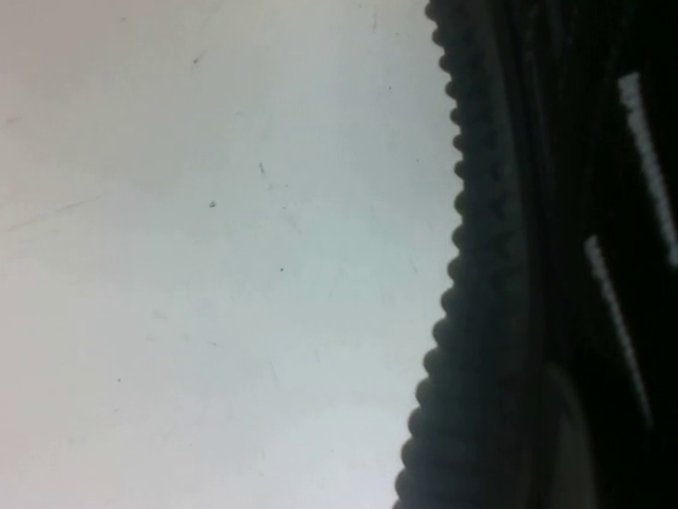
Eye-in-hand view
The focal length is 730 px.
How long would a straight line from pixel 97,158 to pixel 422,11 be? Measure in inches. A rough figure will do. 6
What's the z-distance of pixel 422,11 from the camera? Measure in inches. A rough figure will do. 12
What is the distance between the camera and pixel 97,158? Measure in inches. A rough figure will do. 11
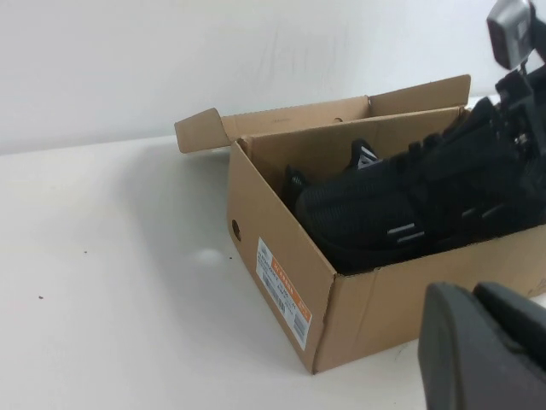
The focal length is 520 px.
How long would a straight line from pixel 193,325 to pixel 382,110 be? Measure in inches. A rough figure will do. 19
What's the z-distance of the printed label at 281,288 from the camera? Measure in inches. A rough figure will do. 19
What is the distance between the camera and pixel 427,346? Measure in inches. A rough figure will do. 4
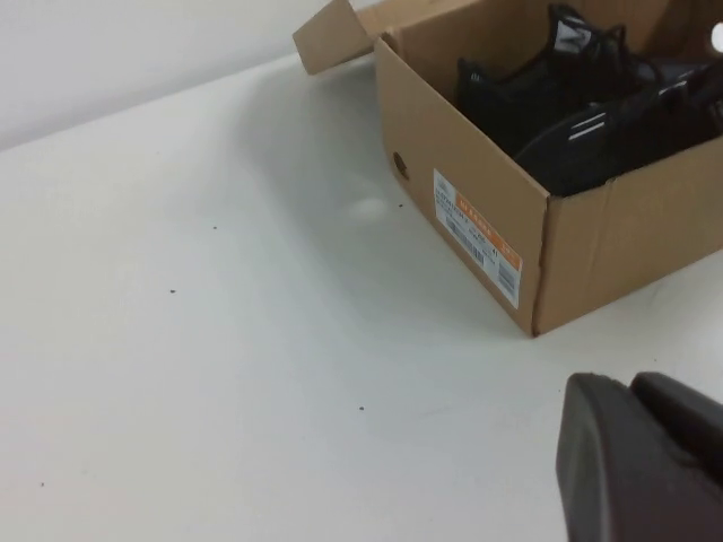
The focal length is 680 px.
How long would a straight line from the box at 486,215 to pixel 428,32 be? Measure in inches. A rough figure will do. 6
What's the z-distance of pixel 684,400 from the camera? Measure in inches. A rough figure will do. 4
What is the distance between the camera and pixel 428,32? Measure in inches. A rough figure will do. 20
